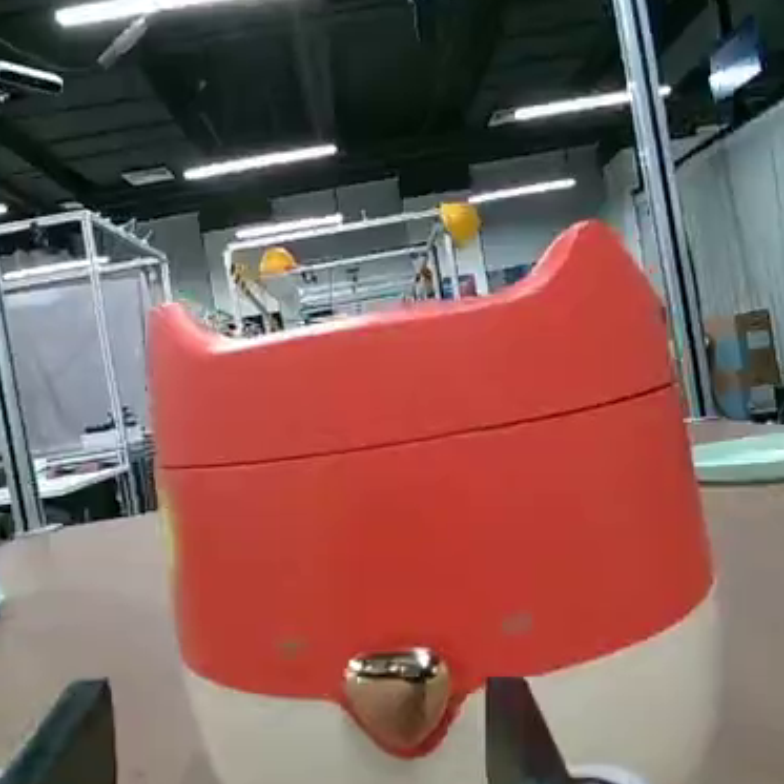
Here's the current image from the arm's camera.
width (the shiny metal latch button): 0.027 m
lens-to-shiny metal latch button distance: 0.191 m
